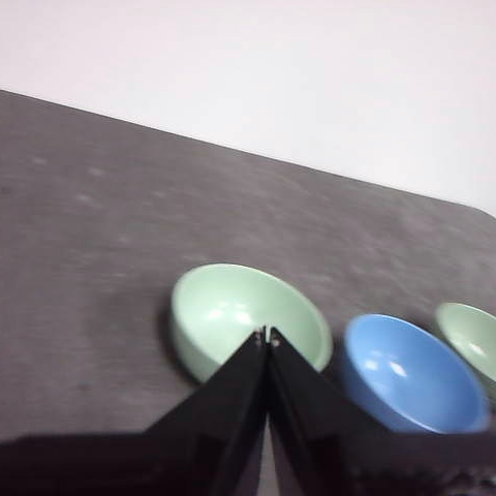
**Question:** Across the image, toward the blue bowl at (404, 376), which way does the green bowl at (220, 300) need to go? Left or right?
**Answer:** Right

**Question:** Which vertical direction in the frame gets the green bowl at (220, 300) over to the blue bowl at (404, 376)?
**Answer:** Down

